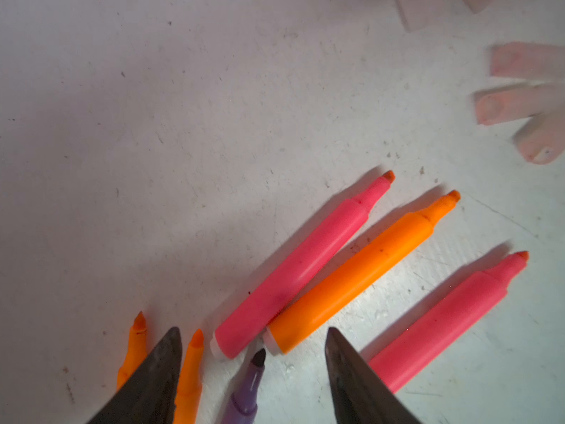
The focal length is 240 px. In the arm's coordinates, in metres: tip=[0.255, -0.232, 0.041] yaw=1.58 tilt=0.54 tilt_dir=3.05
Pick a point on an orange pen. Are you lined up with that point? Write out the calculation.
Orange pen: pixel (296, 323)
Where the gripper would land: (249, 323)
Offset right in the image ~ 0.022 m
Offset up in the image ~ 0.001 m
Image right, in the arm's axes = (cos(yaw), sin(yaw)) = (cos(1.58), sin(1.58)) = (-0.009, 1.000)
Image up, in the arm's axes = (-sin(yaw), cos(yaw)) = (-1.000, -0.009)
Move = offset right * image right + offset up * image up = 0.022 * (-0.009, 1.000) + 0.001 * (-1.000, -0.009) = (-0.001, 0.022) m
Goal = tip + move = (0.255, -0.232) + (-0.001, 0.022) = (0.254, -0.210) m
Length of the move = sqrt((-0.001)**2 + 0.022**2) = 0.022 m
Lined up (within 0.02 m)? 0.022 >= 0.02, so no
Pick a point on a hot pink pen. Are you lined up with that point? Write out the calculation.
Hot pink pen: pixel (407, 355)
Where the gripper would land: (249, 323)
Offset right in the image ~ 0.077 m
Offset up in the image ~ -0.016 m
Image right, in the arm's axes = (cos(yaw), sin(yaw)) = (cos(1.58), sin(1.58)) = (-0.009, 1.000)
Image up, in the arm's axes = (-sin(yaw), cos(yaw)) = (-1.000, -0.009)
Move = offset right * image right + offset up * image up = 0.077 * (-0.009, 1.000) + (-0.016) * (-1.000, -0.009) = (0.015, 0.077) m
Goal = tip + move = (0.255, -0.232) + (0.015, 0.077) = (0.270, -0.155) m
Length of the move = sqrt(0.015**2 + 0.077**2) = 0.078 m
Lined up (within 0.02 m)? 0.078 >= 0.02, so no
